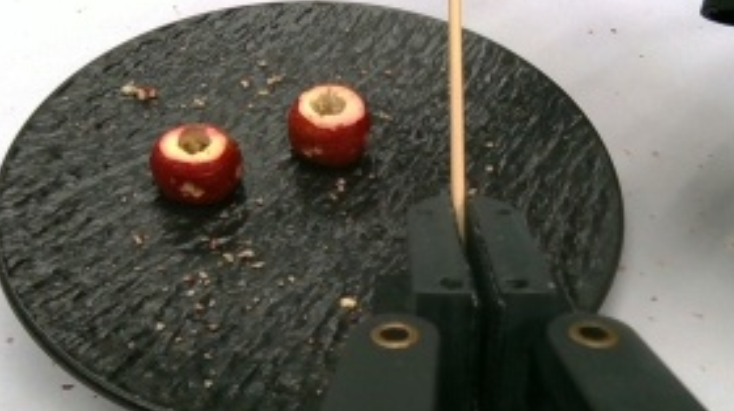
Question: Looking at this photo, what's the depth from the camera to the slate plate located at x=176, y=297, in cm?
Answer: 16.5 cm

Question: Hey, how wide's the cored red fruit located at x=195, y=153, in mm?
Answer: 29 mm

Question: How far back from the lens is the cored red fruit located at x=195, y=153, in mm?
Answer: 197 mm

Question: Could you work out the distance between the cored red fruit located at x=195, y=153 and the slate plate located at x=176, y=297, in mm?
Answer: 56 mm

